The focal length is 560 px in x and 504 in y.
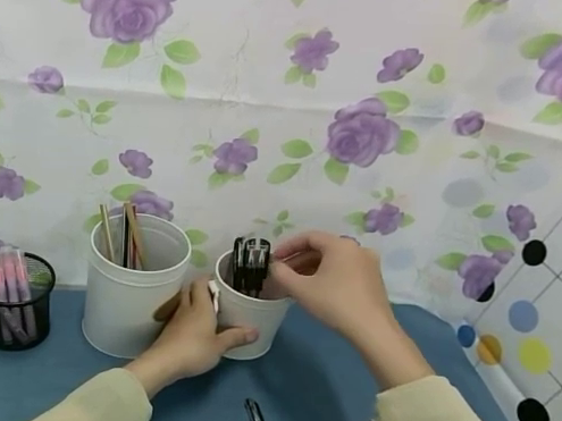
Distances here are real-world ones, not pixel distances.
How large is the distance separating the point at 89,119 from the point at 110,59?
2.76 inches

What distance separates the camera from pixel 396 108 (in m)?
0.669

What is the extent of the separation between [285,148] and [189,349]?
272 mm

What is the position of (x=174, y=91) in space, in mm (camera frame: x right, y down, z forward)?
(-107, -136, 578)

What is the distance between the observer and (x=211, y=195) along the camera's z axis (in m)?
0.662

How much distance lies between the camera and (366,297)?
0.509 meters

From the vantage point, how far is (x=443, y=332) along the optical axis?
2.732 feet

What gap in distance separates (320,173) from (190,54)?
0.218 m

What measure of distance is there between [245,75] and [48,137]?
0.702ft

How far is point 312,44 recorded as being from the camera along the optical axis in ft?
1.960

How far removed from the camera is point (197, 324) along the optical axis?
561 mm

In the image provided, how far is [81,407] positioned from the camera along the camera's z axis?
41.1 cm

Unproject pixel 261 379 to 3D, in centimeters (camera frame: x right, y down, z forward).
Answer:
(-1.9, 21.3, 64.3)

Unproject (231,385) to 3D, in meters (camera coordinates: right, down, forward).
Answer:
(-0.052, 0.217, 0.620)

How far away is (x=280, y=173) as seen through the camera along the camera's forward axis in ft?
2.190

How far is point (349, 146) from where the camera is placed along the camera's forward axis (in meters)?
0.676
